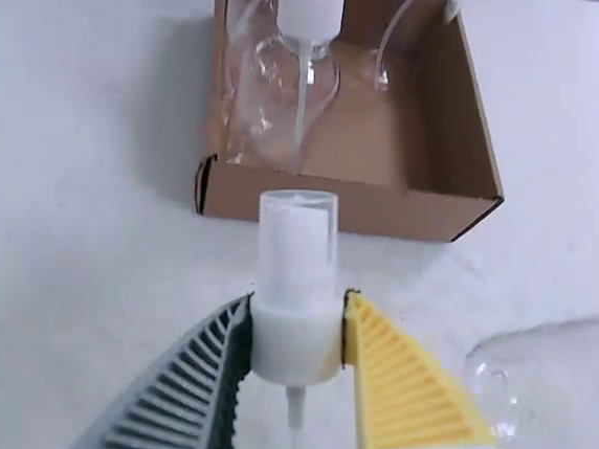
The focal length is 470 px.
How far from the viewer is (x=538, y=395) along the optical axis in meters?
0.293

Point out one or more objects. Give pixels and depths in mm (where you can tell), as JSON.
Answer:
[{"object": "cardboard box", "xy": [349, 205], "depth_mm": 289}, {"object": "dip tube", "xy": [294, 407]}]

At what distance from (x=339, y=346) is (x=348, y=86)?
0.302m

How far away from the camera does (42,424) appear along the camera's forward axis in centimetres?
22.8

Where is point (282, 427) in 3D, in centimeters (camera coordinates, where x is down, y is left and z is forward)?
(10.7, 0.9, 24.8)

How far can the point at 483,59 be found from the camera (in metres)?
0.445

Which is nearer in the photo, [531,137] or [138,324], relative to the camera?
[138,324]

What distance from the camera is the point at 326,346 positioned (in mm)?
120

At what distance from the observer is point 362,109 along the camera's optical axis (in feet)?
1.245

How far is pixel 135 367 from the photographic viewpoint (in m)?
0.248

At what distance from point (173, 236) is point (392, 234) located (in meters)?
0.144

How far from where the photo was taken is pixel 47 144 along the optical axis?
30.3cm

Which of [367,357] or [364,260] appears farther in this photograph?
[364,260]

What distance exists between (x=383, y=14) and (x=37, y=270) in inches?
12.53

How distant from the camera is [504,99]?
42.3cm

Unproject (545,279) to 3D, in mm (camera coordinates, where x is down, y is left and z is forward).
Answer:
(40, -176, 336)

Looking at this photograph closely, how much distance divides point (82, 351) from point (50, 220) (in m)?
0.082

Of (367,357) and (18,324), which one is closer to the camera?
(367,357)
